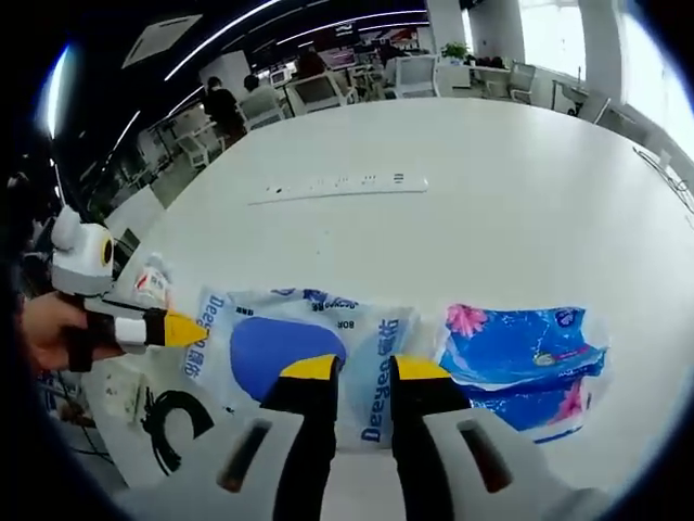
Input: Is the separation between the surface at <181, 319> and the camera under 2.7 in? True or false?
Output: False.
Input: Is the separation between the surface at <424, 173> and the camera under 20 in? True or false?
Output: True.
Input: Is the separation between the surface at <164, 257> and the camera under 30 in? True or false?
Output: True.
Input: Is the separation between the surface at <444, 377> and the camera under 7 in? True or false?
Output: True.
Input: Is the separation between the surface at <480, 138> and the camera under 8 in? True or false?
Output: False.
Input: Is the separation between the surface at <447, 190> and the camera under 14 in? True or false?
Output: True.
